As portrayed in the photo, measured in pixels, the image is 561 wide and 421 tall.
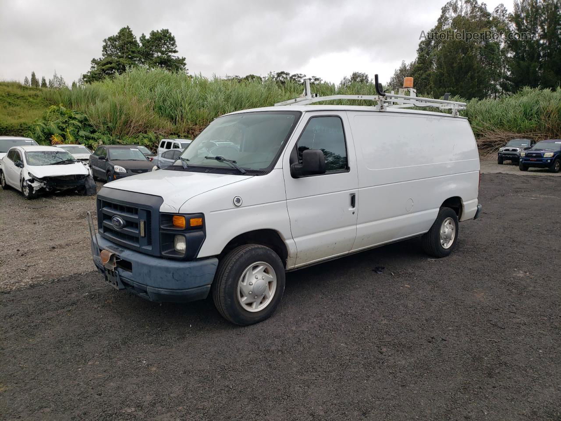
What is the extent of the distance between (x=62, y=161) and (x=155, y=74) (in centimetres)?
1494

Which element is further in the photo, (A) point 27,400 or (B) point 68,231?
(B) point 68,231

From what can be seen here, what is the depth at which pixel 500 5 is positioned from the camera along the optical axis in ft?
208

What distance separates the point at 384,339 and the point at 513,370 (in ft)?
3.52

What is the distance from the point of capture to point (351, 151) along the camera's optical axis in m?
5.05

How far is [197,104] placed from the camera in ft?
82.8

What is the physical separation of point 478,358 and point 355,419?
143cm

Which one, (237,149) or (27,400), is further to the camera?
(237,149)

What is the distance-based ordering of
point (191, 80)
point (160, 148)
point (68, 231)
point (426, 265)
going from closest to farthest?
point (426, 265)
point (68, 231)
point (160, 148)
point (191, 80)

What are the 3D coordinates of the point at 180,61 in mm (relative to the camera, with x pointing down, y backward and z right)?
(-21290, -61500, -14224)

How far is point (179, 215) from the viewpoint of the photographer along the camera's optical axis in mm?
3758

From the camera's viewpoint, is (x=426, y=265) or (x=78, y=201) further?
(x=78, y=201)

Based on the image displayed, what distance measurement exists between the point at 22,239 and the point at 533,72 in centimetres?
5406

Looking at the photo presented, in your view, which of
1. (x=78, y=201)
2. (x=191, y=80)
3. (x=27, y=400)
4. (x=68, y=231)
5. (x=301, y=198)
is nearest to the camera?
(x=27, y=400)

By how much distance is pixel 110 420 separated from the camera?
2.91 metres

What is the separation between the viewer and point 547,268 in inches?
241

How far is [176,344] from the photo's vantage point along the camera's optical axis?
3945mm

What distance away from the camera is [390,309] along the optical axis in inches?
187

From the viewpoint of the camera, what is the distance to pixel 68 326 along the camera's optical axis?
14.1 ft

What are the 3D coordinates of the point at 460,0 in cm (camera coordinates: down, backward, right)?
(-3045, -6247, 2613)

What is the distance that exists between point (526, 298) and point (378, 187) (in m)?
2.14

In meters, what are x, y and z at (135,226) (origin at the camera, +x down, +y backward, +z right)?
(0.16, -4.14, -1.39)

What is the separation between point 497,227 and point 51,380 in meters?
8.41
